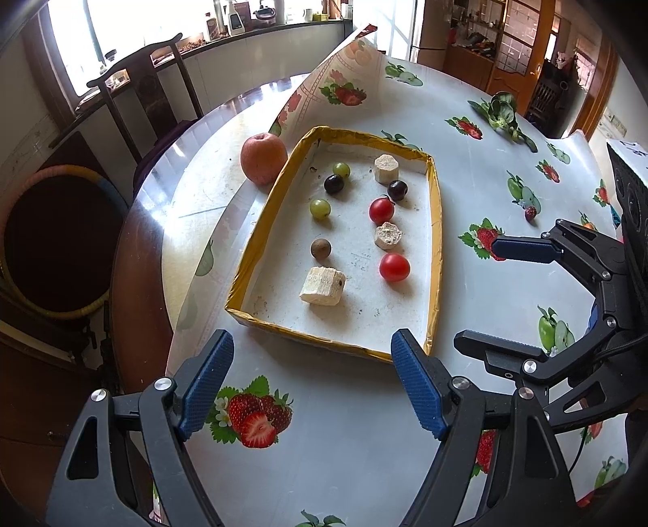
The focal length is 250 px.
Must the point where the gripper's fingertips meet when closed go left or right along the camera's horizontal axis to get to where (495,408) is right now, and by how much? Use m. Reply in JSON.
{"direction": "right", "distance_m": 0.063}

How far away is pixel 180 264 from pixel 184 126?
86.6 cm

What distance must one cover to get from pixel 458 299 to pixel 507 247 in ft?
0.38

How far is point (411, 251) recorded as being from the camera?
0.28 metres

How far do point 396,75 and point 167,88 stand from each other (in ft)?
3.23

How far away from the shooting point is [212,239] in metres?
0.27

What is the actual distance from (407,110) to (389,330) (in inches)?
15.97

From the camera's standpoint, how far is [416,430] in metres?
0.19

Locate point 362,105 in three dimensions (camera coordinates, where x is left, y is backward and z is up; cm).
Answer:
(-9.6, -39.6, 30.4)

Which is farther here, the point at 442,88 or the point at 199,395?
the point at 442,88

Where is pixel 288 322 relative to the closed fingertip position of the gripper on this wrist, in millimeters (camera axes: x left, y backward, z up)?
(23, -113, -22)

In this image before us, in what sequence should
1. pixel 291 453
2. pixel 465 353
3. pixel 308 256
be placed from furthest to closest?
1. pixel 308 256
2. pixel 291 453
3. pixel 465 353

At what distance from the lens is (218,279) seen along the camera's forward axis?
10.35 inches

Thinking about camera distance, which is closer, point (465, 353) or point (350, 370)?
point (465, 353)

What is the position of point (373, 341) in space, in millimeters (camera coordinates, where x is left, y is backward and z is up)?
(-61, -232, -74)

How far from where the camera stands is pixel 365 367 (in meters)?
0.22

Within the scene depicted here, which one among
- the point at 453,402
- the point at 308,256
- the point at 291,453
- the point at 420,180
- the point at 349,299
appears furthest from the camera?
the point at 420,180

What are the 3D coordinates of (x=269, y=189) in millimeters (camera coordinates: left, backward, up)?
(60, -343, 110)

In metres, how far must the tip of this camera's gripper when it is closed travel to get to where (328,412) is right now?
0.13

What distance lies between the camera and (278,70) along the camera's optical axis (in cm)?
113.8

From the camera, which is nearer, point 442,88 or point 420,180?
point 420,180

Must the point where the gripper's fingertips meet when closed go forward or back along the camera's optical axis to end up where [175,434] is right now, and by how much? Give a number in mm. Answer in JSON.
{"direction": "back", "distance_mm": 76}

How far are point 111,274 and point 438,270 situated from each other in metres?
0.48

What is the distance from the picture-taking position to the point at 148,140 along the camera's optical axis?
0.85m

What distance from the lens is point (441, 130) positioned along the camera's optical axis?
370 millimetres

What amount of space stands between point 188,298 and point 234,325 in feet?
0.19

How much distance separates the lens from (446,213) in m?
0.31
